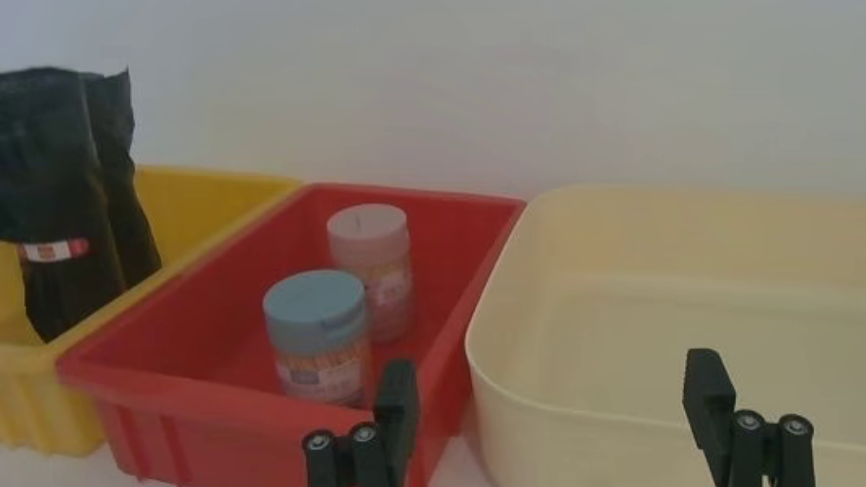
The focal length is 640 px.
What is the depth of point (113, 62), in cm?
51.9
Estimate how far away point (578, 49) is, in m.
0.444
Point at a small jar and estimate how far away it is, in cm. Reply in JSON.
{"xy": [316, 308], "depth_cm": 29.7}
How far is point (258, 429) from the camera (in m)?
0.258
